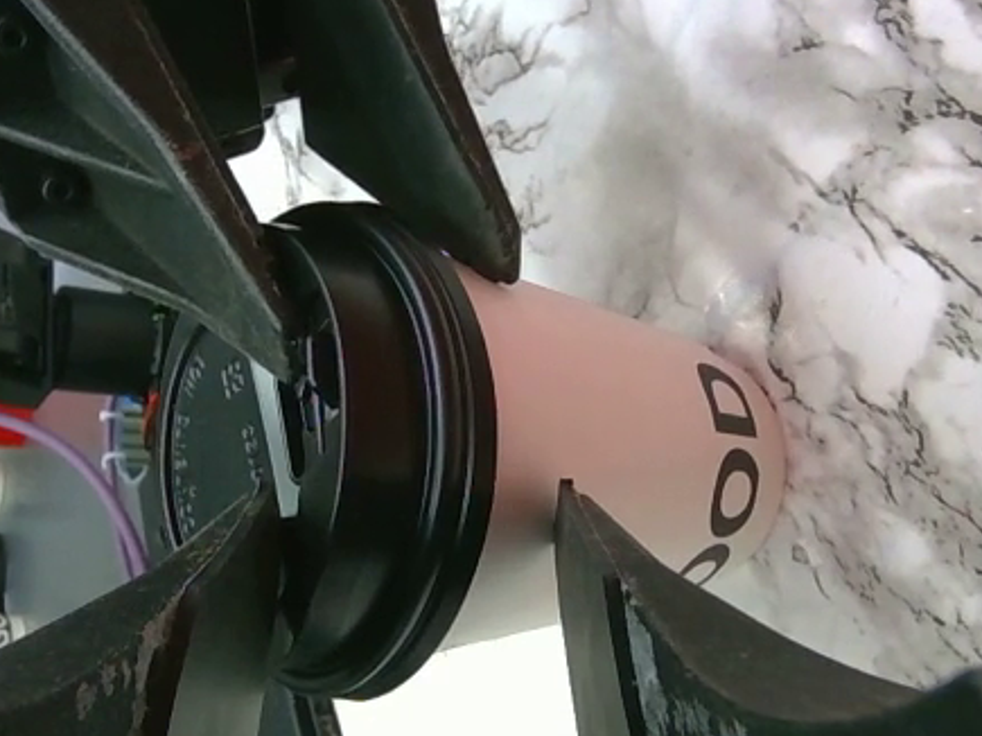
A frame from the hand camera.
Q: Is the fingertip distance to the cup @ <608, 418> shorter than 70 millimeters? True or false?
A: True.
